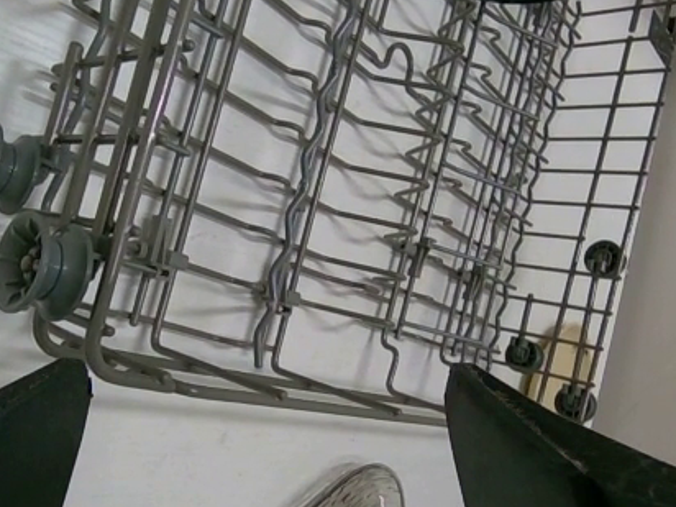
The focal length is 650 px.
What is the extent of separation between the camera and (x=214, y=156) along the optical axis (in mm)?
324

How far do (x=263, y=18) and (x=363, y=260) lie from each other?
163 mm

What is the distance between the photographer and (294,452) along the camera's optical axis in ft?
1.32

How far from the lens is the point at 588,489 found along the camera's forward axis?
0.08 meters

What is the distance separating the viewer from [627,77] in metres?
0.76

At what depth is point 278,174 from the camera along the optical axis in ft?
1.18

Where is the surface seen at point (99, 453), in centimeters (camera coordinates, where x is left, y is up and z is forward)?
(11.4, -9.6, 29.4)

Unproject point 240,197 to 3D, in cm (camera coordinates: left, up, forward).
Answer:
(5.2, 2.9, 34.1)

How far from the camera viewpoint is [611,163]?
0.76 metres

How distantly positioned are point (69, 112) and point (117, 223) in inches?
3.89

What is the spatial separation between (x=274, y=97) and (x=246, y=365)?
0.484ft

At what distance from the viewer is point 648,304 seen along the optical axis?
88.3 cm

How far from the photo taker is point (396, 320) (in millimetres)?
464

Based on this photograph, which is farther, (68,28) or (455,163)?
(455,163)

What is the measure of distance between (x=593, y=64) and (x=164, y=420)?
1.802ft

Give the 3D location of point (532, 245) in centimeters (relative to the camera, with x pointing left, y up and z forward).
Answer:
(-17.9, 0.7, 61.4)

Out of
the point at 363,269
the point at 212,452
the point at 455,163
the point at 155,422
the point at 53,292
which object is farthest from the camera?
the point at 455,163

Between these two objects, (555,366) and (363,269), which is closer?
(363,269)

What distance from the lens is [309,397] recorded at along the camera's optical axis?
404mm

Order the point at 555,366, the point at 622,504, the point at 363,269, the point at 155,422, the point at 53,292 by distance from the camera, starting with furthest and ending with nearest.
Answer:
the point at 555,366
the point at 363,269
the point at 155,422
the point at 53,292
the point at 622,504

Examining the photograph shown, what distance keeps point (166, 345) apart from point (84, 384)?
17.1 centimetres

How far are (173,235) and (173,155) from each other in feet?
0.13

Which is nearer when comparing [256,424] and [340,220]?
[256,424]
